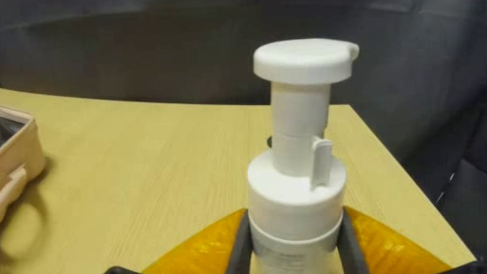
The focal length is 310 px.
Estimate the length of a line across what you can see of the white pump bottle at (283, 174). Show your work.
Real size ≈ 3.9 cm
Endpoints: (246, 171), (347, 180)
Apparent size = sqrt((347 - 246)^2 + (180 - 171)^2) = 101 px
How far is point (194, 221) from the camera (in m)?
0.291
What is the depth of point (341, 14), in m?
0.623
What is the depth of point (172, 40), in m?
0.620
